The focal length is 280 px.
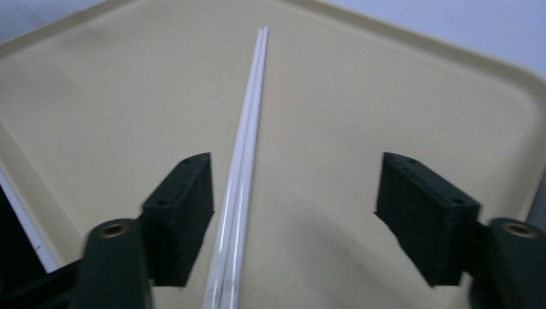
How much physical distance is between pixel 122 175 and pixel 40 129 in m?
0.085

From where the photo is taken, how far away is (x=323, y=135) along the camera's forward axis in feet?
0.560

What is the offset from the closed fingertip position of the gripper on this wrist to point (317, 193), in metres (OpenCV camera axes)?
(0.015, 0.014, 0.035)

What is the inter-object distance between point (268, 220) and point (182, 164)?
6.5 cm

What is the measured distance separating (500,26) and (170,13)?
0.990 feet

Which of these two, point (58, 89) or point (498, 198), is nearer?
point (498, 198)

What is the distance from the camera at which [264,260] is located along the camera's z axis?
0.128 meters

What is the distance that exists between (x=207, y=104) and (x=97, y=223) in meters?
0.099

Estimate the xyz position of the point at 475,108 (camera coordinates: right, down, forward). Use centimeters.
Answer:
(12.9, -2.9, 17.6)

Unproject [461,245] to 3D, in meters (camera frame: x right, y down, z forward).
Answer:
(0.046, 0.022, 0.067)

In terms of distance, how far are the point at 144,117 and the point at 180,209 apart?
5.72 inches

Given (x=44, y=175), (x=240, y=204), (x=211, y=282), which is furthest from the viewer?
(x=44, y=175)

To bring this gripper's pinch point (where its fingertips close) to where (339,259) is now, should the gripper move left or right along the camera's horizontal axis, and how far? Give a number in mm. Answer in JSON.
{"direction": "right", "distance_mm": 21}

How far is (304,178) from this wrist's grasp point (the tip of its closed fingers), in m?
0.042

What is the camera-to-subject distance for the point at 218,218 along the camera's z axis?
14.2 cm

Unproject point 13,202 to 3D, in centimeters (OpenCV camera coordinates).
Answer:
(-14.5, 2.7, 15.6)

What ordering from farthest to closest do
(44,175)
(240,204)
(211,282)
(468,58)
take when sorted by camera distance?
(468,58)
(44,175)
(240,204)
(211,282)

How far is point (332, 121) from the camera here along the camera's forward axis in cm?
17.8

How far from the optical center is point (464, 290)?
0.093 m

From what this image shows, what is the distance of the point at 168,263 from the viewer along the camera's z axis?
68 mm

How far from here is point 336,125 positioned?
0.576ft

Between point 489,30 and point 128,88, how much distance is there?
0.297 metres

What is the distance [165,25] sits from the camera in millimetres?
270

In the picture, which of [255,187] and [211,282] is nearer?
[211,282]

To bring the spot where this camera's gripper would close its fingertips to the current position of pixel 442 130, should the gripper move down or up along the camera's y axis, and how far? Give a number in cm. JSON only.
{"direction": "up", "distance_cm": 2.1}

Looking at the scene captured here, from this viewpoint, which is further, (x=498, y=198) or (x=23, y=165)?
(x=23, y=165)

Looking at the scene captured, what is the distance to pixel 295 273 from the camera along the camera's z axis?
4.85 inches
